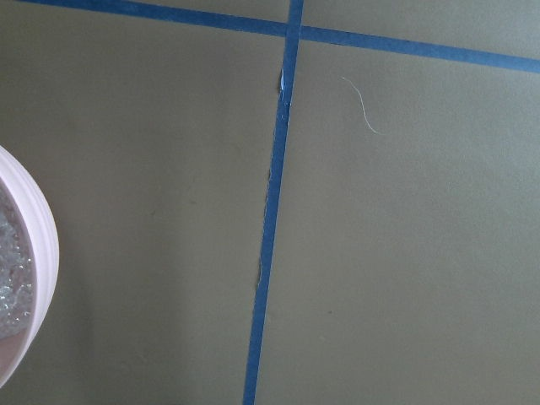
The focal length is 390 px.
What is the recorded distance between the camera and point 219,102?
298 millimetres

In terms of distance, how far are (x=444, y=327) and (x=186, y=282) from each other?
22.6 cm

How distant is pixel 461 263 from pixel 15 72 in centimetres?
38.3

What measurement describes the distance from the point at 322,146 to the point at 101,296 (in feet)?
0.704

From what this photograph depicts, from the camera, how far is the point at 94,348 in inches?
12.62

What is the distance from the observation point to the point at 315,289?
327mm

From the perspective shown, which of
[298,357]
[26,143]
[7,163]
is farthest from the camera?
[298,357]

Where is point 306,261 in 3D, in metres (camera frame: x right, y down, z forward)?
(0.029, 0.050, 0.323)

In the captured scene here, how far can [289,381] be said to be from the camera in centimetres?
33.8

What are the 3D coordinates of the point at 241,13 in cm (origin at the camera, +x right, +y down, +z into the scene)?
(-2.2, -13.9, 29.0)

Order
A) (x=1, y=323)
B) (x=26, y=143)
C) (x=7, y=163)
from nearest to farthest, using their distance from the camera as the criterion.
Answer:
1. (x=7, y=163)
2. (x=1, y=323)
3. (x=26, y=143)

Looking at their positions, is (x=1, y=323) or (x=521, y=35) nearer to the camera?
(x=1, y=323)

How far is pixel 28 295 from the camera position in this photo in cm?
26.5

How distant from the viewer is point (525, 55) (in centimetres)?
31.0

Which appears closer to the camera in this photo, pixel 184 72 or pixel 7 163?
pixel 7 163

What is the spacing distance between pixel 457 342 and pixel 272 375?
16.5 centimetres

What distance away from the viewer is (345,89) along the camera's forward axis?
11.94 inches

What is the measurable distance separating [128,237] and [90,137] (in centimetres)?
8.2

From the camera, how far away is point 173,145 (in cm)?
30.1

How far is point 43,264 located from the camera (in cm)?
22.2

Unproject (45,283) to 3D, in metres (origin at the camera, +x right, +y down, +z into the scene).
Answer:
(-0.131, 0.047, 0.225)

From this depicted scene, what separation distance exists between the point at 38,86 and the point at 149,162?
0.096m
